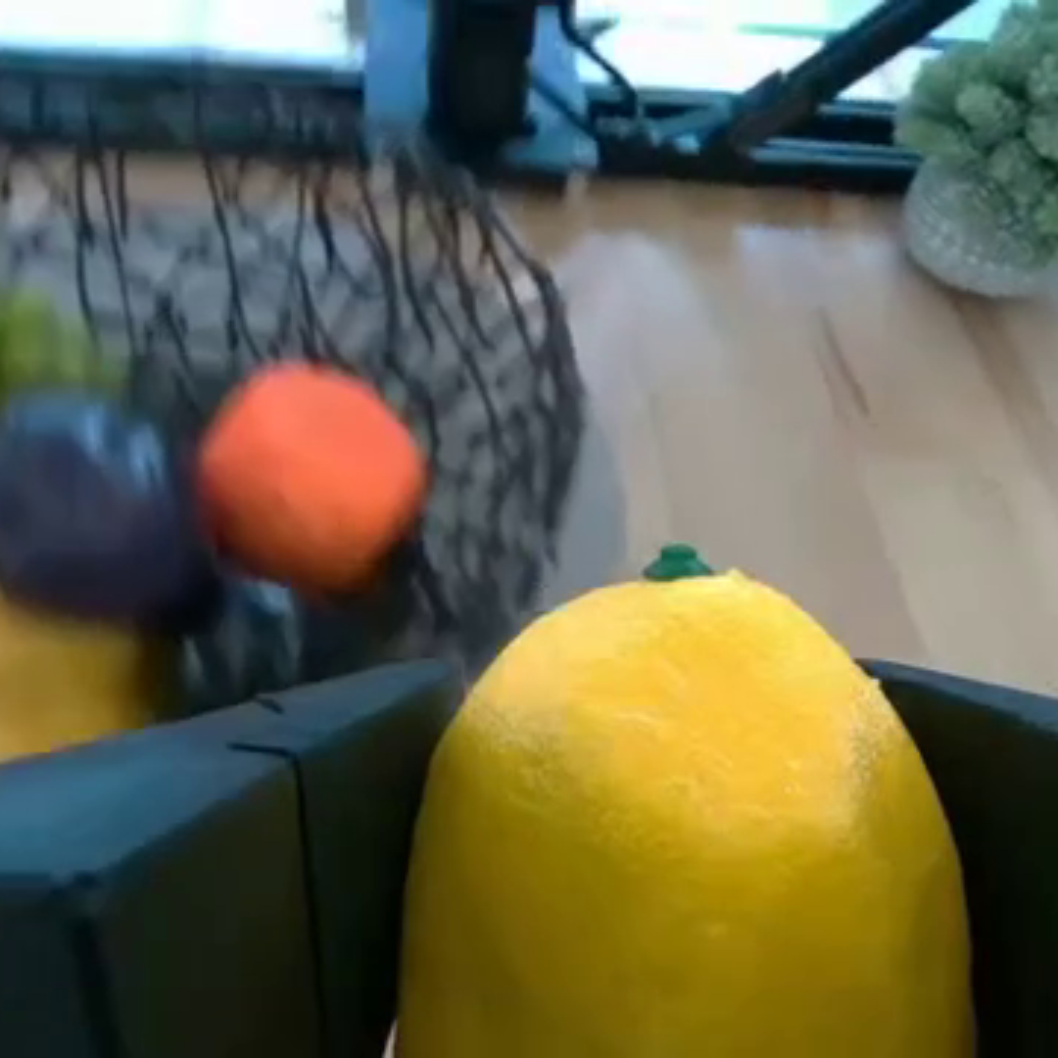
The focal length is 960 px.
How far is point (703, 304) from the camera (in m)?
0.50
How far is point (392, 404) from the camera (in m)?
0.38
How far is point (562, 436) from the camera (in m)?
0.28
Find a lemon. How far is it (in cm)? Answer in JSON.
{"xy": [677, 809], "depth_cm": 7.5}
